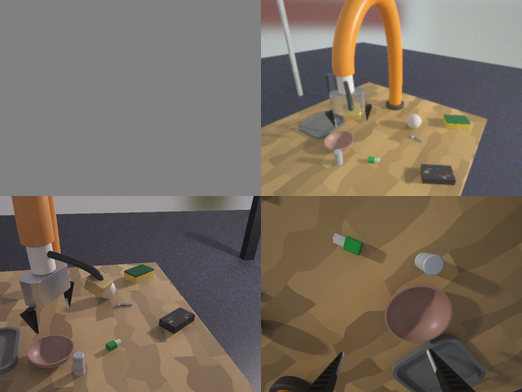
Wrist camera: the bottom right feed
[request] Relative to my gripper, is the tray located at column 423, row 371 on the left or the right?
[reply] right
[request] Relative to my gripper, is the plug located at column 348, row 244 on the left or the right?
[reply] left
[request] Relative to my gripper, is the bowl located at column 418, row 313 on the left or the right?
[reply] right
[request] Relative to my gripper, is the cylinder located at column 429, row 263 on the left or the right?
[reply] right
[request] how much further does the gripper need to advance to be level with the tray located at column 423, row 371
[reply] ~0.060 m
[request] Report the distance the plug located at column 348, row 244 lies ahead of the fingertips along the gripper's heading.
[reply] ~0.059 m
